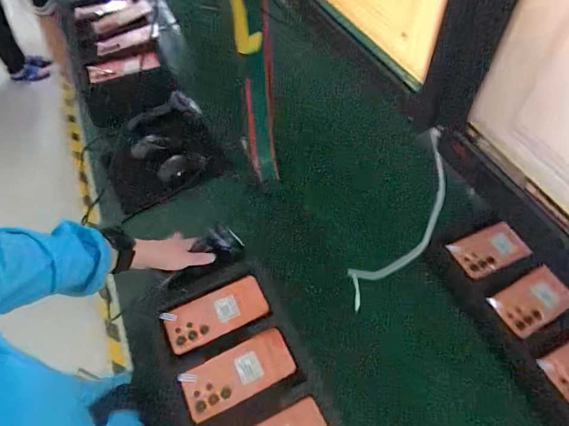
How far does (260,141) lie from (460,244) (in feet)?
1.50

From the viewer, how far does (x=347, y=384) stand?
562mm

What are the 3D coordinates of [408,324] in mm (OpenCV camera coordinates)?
(207, 185, 617)

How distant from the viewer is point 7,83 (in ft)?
6.86

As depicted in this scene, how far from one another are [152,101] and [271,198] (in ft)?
1.29

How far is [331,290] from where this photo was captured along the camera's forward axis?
65.1 cm

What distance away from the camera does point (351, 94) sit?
0.57 meters

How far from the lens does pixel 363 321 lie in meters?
0.62

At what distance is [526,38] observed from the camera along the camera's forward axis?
0.20 m

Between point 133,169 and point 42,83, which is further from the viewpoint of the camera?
point 42,83

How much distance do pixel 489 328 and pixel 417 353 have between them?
13.9 centimetres

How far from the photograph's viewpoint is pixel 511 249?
0.69 m

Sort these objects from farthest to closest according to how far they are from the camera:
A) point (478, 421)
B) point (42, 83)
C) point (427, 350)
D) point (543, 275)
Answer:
1. point (42, 83)
2. point (543, 275)
3. point (427, 350)
4. point (478, 421)

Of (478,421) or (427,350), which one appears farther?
(427,350)

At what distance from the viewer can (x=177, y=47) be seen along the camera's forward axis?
0.98 m

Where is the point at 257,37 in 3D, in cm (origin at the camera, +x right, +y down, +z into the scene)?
(-4.2, -27.1, 57.0)

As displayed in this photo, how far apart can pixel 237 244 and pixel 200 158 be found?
264 millimetres

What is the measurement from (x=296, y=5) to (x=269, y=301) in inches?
18.19

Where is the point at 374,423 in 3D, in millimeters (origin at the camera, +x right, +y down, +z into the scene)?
(128, 300, 526)

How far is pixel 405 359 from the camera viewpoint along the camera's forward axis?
1.921ft

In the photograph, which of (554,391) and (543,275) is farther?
(543,275)

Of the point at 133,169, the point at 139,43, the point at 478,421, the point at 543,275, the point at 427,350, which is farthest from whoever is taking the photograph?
the point at 139,43

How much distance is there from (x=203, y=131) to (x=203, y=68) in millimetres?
177
